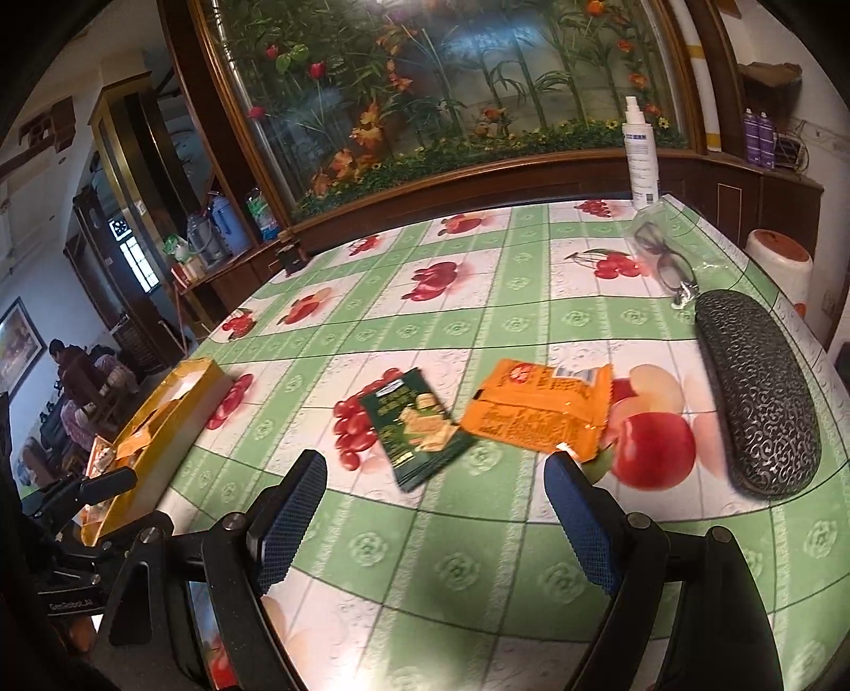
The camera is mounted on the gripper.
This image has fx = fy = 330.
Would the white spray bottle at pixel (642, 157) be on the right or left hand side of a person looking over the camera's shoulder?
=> right
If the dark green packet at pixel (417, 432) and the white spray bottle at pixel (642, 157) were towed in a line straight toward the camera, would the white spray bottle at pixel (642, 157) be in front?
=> no
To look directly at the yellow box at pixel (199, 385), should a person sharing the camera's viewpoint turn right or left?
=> left
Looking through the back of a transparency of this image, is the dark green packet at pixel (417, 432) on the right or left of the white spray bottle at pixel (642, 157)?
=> right
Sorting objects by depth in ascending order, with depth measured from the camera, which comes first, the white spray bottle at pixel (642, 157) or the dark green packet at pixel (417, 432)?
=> the dark green packet
